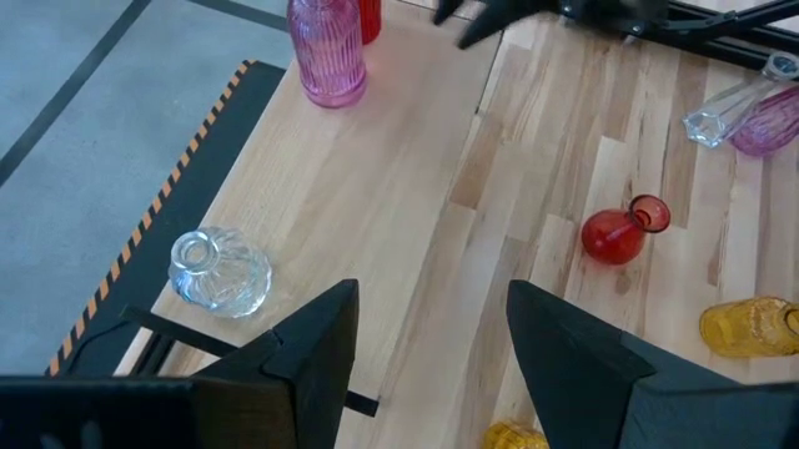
Should the jaws be shifted right to match up with the round red vase at (x=617, y=228)?
Yes.
how much distance between gripper fingers and the ribbed red vase at (x=372, y=33)
The gap between the jaw tips and the ribbed red vase at (x=372, y=33) is about 0.385 metres.
how far sideways is the pink ribbed vase at (x=322, y=19) from the tool tip
With respect to the gripper tips, the lateral displacement of the pink ribbed vase at (x=322, y=19) is 0.074 metres to the left.
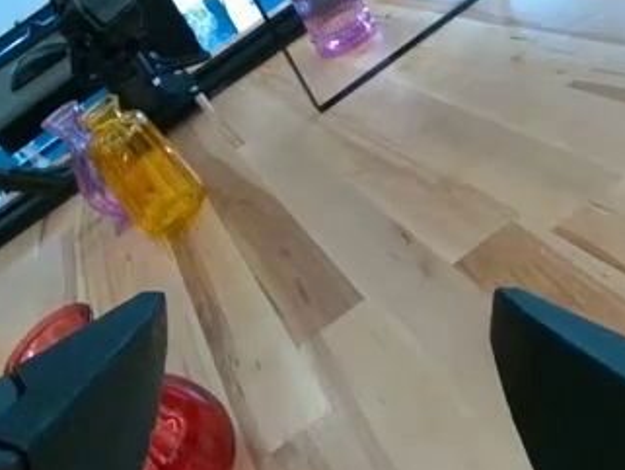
Should the jaws be shifted right to match up with the red vase at (x=189, y=463)?
No.
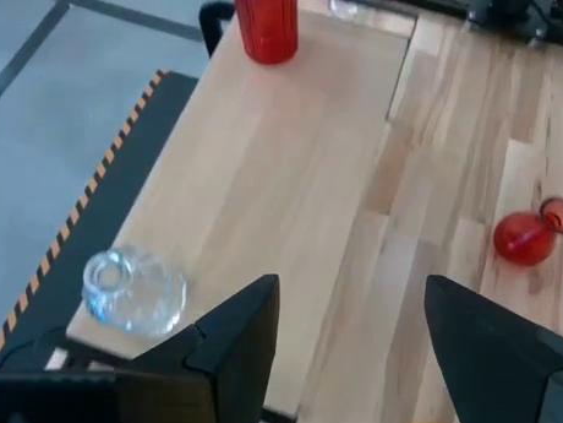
Should the jaws be shifted right to match up with the red vase at (x=528, y=231)?
Yes.
